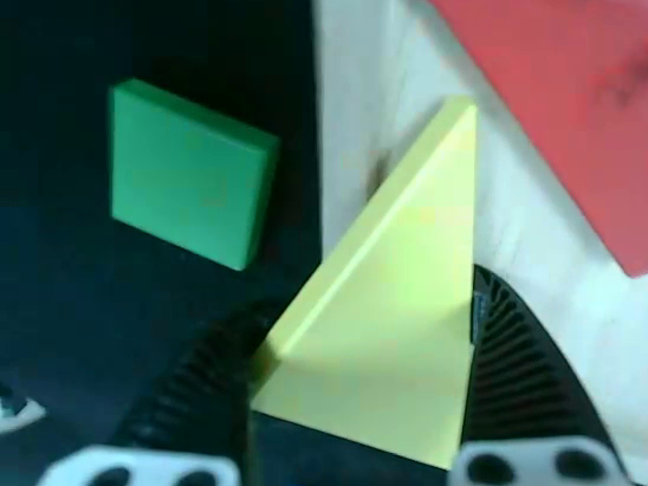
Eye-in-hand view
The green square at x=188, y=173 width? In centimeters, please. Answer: 3.6 cm
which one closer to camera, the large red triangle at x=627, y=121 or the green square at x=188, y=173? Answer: The large red triangle
